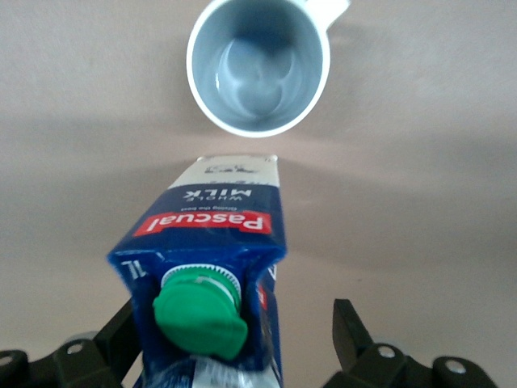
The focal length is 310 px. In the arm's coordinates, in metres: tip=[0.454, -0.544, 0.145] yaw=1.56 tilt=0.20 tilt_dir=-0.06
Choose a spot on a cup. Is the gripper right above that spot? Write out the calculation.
Cup: pixel (259, 52)
Going straight down, the gripper lands at: (251, 219)
Error right in the image ≈ 0.011 m
Error up in the image ≈ 0.148 m
Image right, in the arm's axes = (cos(yaw), sin(yaw)) = (cos(1.56), sin(1.56)) = (0.011, 1.000)
Image up, in the arm's axes = (-sin(yaw), cos(yaw)) = (-1.000, 0.011)
Move = error right × image right + error up × image up = 0.011 × (0.011, 1.000) + 0.148 × (-1.000, 0.011) = (-0.148, 0.013) m
Goal = tip + move = (0.454, -0.544) + (-0.148, 0.013) = (0.306, -0.531) m
Distance to move = √((-0.148)² + 0.013²) = 0.149 m
Lined up (within 0.02 m)? 0.149 ≥ 0.02, so no
